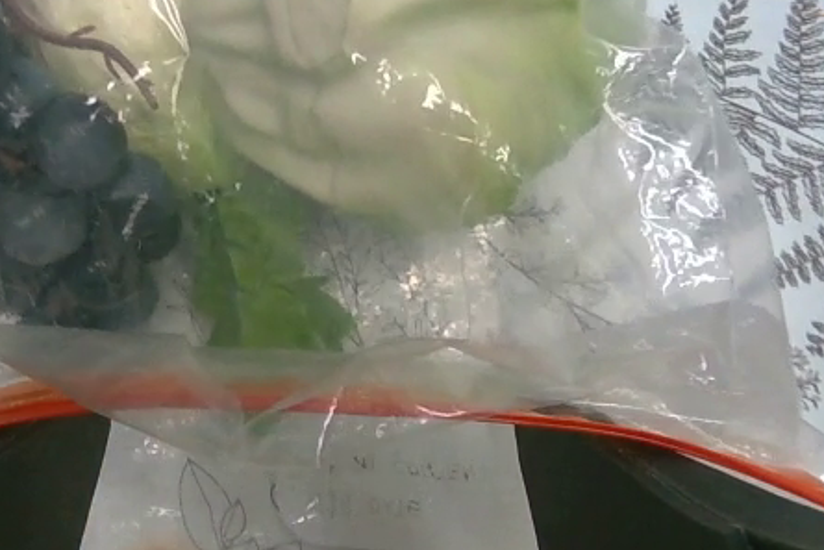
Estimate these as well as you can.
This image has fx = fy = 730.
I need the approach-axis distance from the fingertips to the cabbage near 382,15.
About 0.064 m.
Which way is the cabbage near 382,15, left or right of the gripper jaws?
Right.
